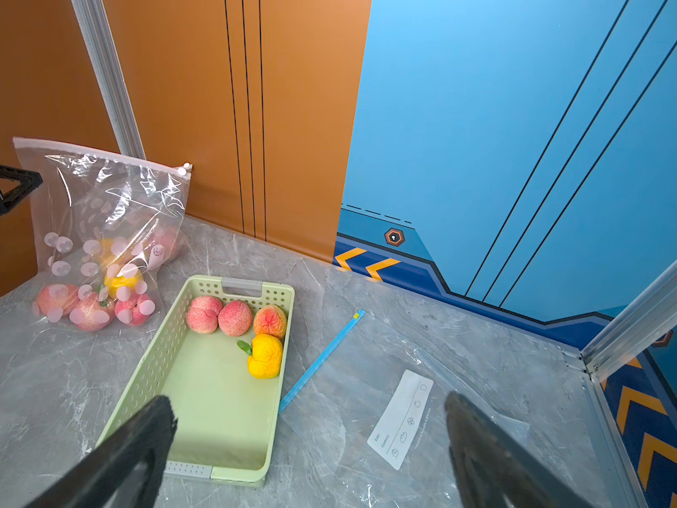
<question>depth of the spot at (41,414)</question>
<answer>About 15.4 inches from the camera.</answer>
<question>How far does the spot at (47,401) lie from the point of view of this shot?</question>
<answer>About 15.9 inches.</answer>
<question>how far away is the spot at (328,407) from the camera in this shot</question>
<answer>Close to 18.8 inches.</answer>
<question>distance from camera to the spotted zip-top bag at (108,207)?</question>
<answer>18.0 inches or so.</answer>
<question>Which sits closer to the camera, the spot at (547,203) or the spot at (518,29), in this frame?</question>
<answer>The spot at (518,29) sits closer.</answer>
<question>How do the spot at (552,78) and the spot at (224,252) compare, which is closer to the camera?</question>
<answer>The spot at (552,78) is nearer the lens.</answer>
